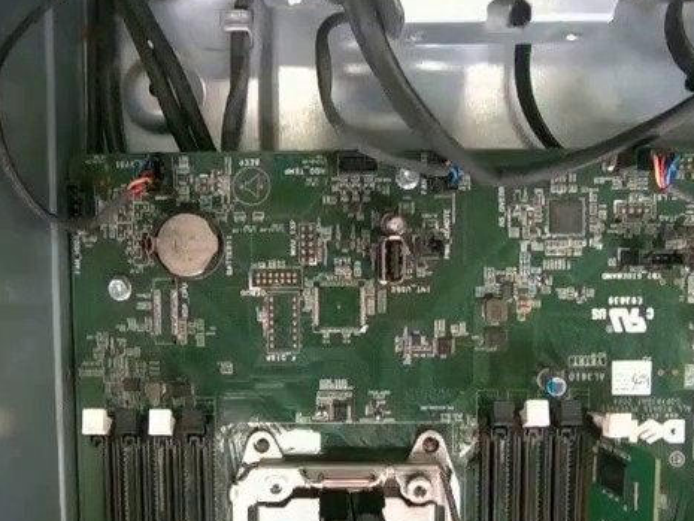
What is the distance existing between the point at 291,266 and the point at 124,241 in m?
0.056

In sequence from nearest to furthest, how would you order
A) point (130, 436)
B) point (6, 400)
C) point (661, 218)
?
point (6, 400)
point (130, 436)
point (661, 218)

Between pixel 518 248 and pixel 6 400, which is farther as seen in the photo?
pixel 518 248

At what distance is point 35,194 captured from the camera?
17.4cm

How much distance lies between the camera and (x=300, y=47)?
0.206 m

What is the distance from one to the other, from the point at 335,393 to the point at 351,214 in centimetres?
5.9

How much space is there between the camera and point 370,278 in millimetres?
194

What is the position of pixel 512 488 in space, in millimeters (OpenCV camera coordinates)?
(54, 75, 194)

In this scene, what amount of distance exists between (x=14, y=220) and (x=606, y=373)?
0.619 ft

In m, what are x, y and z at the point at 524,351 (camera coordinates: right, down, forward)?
(0.058, 0.030, 0.196)

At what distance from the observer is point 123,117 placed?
0.206m

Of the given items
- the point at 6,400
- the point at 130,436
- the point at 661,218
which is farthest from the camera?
the point at 661,218

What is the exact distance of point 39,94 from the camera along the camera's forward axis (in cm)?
17.6

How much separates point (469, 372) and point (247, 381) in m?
0.073

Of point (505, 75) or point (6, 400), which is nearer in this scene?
point (6, 400)

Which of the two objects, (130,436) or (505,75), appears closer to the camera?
(130,436)

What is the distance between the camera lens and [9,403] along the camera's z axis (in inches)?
6.15

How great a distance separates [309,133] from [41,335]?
109 mm

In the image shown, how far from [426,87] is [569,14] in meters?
0.096

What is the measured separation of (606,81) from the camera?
209mm

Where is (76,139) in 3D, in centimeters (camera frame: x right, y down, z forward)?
(-9.1, -4.1, 19.6)

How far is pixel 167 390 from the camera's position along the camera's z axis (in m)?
0.192

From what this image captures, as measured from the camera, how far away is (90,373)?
0.627ft
